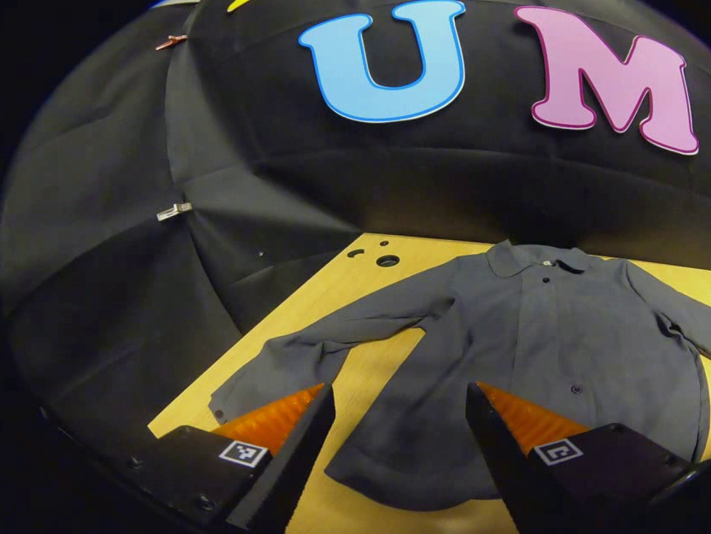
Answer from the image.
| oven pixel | not in view |
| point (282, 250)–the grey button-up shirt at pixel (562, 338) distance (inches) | 30.8 |
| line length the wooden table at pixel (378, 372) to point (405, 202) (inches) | 17.6 |
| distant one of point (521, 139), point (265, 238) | point (265, 238) |
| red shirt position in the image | no red shirt in view |
